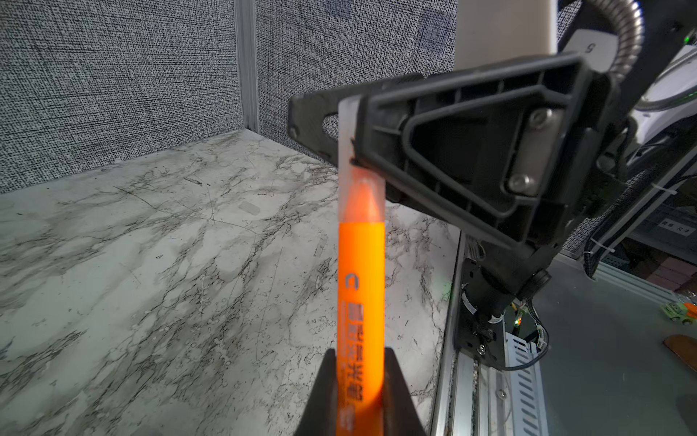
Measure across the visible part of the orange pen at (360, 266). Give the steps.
Actual size ≈ 1.4 cm
Edge pixels: (338, 266), (384, 266)
Size in the image = 384 − 338 = 46 px
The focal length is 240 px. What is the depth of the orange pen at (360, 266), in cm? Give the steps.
Depth = focal length × actual size ÷ size in the image = 240 × 1.4 ÷ 46 = 7.3 cm
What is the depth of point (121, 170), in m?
0.484
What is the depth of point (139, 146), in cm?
56.4
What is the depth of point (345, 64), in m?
0.633
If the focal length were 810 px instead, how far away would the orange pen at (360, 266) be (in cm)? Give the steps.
Depth = focal length × actual size ÷ size in the image = 810 × 1.4 ÷ 46 = 24.7 cm
